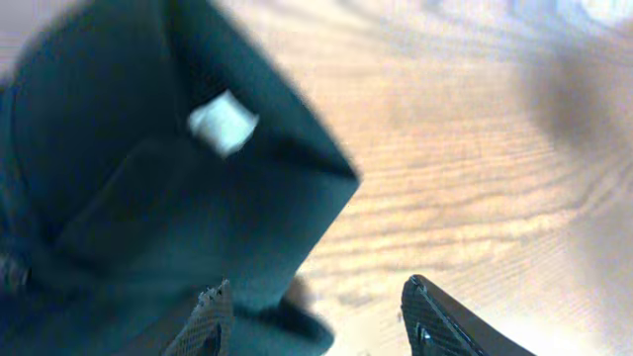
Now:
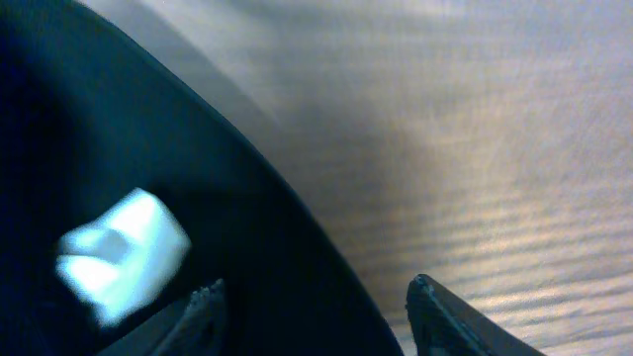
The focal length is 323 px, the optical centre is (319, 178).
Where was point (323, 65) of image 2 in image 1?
[295, 42]
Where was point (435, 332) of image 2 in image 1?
on the gripper
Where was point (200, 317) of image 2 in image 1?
on the gripper
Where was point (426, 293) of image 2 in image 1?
on the gripper
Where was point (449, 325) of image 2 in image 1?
on the gripper
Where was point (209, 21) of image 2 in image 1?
out of view
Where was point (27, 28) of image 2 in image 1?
out of view
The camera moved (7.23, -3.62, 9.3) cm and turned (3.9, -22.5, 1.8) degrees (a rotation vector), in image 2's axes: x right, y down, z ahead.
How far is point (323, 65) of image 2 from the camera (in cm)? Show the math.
Match in image 1: (295, 42)
Lens distortion: small
With the camera's turn undone = (295, 42) rotated by (-3.9, 22.5, -1.8) degrees = (420, 61)
Disparity in x = 420 − 323 = 97 px
Pixels from centre = 420 − 319 = 101 px
Depth = (focal length × move right − pixels from centre × move ahead) ÷ disparity = (323 × 7.23 − 101 × 9.3) ÷ 97 = (2335.29 − 939.3) ÷ 97 = 1395.99 ÷ 97 = 14.4 cm
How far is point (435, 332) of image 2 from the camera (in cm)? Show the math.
Match in image 1: it moves with the camera, so can't triangulate
Estimated depth ≈ 7.8 cm
